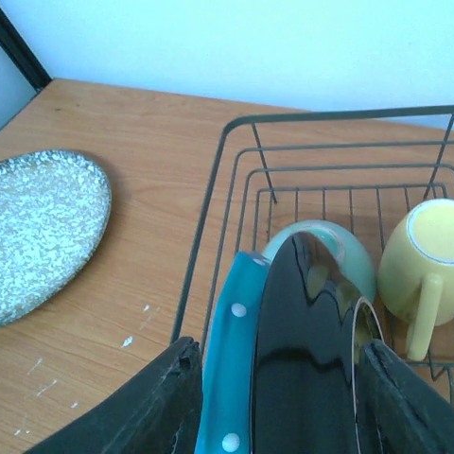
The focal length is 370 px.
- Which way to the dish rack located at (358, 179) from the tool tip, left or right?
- My answer: right.
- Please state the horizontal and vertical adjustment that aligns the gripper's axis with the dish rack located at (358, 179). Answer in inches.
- Aligning the claw with the dish rack located at (358, 179) in the gripper's frame takes 3.8 in right and 3.5 in down.
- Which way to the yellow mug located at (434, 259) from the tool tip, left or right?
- My answer: right.
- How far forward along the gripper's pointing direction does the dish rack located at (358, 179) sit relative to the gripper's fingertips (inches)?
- Around 14.3 in forward.
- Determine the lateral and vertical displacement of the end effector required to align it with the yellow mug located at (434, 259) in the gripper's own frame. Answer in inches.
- It's 4.2 in right and 2.6 in down in the gripper's frame.
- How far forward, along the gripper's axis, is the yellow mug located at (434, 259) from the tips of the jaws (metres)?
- 0.147 m forward.
